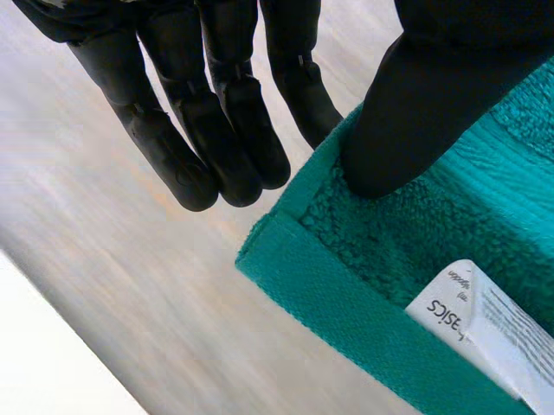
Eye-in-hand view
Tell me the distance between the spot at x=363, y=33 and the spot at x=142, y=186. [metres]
0.44 metres
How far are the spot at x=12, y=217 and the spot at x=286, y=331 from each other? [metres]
0.45 metres
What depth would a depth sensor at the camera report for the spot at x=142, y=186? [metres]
0.52 metres
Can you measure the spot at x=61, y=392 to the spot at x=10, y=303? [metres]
0.14 metres
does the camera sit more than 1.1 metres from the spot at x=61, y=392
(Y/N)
N
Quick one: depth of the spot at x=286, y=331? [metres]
0.49 metres
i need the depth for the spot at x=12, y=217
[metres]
0.52 metres
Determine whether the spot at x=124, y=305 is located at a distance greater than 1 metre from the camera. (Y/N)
N
